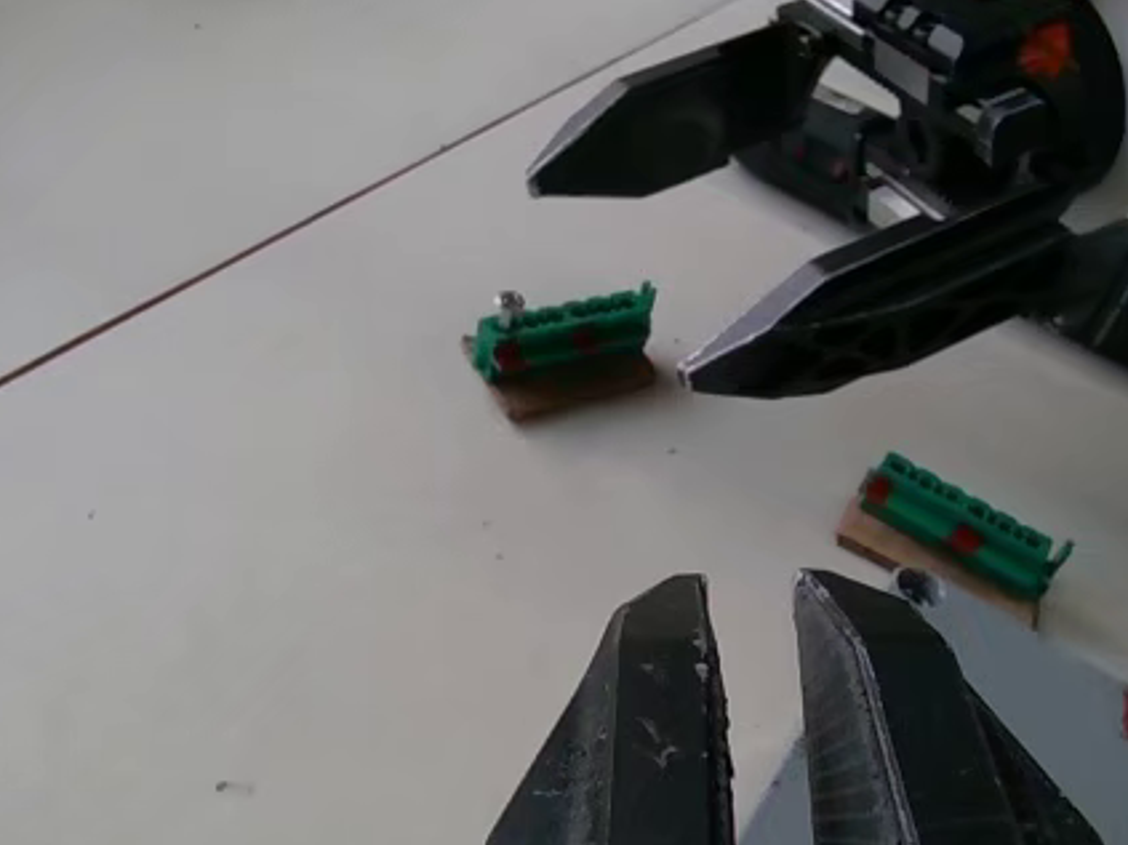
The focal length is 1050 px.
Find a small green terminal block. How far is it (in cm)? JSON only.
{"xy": [929, 510], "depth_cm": 24.2}
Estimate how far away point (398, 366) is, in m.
0.254
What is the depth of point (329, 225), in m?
0.284
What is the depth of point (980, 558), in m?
0.241
